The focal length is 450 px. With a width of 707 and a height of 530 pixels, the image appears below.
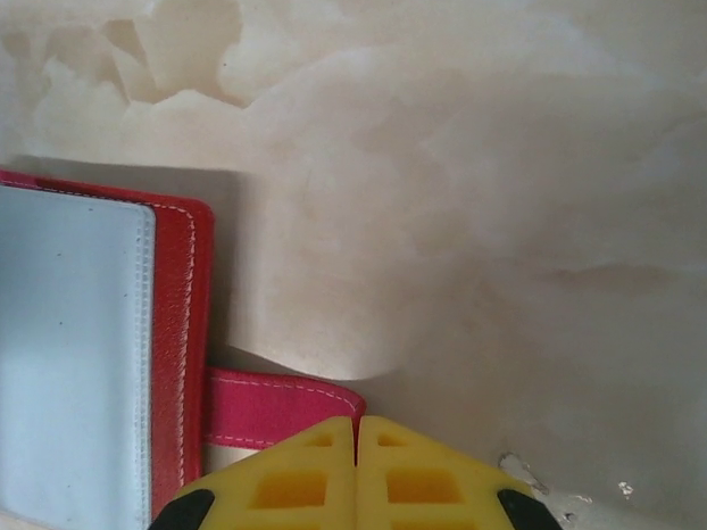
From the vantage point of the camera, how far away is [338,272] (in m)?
0.105

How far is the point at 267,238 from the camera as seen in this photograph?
4.31 inches

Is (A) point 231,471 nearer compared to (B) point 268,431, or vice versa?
(A) point 231,471

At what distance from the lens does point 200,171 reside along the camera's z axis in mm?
113

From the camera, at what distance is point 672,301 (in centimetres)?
8.6

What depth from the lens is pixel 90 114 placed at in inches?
4.76

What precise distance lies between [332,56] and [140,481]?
0.113 m

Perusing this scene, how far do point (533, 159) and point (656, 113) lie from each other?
0.075 ft

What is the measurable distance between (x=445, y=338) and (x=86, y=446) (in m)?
0.095

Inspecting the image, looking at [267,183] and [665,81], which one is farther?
[267,183]

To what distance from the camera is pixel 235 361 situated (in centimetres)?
11.6

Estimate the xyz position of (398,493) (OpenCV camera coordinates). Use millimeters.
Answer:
(7, 37, 72)

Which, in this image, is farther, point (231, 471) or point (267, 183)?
point (267, 183)

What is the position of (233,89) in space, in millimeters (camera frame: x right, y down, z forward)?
(-29, -42, 108)

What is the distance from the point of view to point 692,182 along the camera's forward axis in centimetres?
8.3

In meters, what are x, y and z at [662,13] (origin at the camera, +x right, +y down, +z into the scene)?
(0.057, -0.046, 0.082)

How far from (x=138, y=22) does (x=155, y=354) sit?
8.3 cm

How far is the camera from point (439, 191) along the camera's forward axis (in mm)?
97

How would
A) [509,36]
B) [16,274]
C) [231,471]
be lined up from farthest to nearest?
1. [16,274]
2. [509,36]
3. [231,471]

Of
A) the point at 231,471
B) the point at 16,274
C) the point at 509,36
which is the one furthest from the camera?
the point at 16,274

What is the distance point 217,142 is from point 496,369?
85 mm

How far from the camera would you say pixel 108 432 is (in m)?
0.110

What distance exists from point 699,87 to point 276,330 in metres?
0.100
